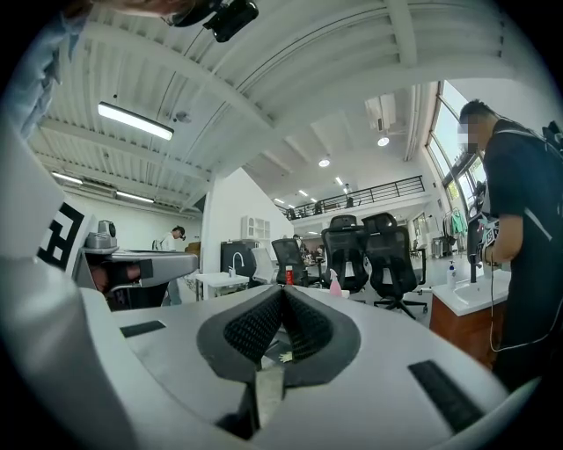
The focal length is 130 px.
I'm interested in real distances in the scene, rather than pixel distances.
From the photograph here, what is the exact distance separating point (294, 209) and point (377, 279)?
255.65 inches

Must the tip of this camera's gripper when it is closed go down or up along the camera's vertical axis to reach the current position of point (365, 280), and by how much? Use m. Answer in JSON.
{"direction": "down", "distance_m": 0.578}

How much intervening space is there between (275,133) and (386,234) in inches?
67.75

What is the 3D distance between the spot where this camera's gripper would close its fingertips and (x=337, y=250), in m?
1.406

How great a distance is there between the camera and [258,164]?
253.15 inches

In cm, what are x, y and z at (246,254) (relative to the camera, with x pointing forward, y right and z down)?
(215.9, -59.8, 55.8)

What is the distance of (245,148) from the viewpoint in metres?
1.916

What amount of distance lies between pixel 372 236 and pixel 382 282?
0.463m

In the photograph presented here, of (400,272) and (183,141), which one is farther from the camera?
(183,141)

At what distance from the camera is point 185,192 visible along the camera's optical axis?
11.503 feet

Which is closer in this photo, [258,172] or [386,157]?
[386,157]

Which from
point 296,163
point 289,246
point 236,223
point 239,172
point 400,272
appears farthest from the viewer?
point 296,163

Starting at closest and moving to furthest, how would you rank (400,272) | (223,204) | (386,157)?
(400,272), (223,204), (386,157)

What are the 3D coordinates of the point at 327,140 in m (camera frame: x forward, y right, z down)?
(4.972, 1.920, -3.443)

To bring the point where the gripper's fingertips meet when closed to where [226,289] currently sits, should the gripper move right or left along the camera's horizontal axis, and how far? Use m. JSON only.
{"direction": "left", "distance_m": 0.691}

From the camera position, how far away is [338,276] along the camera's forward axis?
131.7 centimetres

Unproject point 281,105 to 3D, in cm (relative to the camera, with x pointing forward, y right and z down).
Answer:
(138.7, -0.5, -147.8)

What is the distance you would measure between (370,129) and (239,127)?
5.096 metres

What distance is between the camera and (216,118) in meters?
1.451

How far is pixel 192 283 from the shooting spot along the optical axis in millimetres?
1981

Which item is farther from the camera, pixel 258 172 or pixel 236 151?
pixel 258 172

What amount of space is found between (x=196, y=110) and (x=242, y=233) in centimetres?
302.3

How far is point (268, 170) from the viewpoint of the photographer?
22.211ft

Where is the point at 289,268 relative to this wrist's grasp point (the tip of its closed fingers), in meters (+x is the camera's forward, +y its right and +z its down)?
(1.063, 0.075, 0.377)

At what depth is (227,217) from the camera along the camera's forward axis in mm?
3223

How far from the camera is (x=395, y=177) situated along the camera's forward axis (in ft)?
14.208

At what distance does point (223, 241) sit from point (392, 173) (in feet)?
21.105
